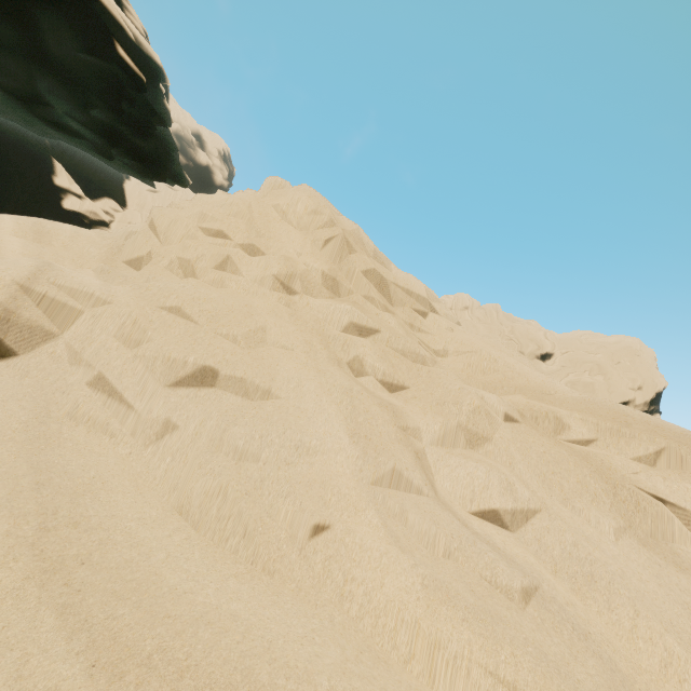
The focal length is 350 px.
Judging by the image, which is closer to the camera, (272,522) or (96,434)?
(272,522)

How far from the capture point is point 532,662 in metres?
1.33

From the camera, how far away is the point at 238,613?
1.25 m

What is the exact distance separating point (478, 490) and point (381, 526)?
757mm

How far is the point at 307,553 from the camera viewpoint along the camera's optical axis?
1.61m

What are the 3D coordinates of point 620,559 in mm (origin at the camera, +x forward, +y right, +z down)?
(1914, 1522, 1187)

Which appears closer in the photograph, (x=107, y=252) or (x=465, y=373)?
(x=465, y=373)

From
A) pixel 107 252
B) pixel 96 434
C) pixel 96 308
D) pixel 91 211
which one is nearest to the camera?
pixel 96 434

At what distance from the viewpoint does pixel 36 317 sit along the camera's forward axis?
2.34 m

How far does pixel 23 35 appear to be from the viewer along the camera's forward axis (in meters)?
9.38

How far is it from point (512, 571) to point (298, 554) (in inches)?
41.3

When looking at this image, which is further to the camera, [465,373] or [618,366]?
[618,366]

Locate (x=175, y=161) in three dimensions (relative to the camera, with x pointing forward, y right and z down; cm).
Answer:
(1445, -711, -770)

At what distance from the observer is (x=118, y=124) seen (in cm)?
1195

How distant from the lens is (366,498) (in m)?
1.89

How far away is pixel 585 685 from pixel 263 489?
1526mm

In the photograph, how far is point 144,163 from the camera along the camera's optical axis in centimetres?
1349

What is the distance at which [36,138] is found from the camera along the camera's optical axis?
45406 mm

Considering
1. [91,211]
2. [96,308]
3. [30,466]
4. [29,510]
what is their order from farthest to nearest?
[91,211] → [96,308] → [30,466] → [29,510]

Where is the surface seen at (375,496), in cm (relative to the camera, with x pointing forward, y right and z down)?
(193, 17, 84)

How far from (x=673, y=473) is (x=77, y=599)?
3.44m

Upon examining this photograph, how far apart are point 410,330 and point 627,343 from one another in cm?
5668

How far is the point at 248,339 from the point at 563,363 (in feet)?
172
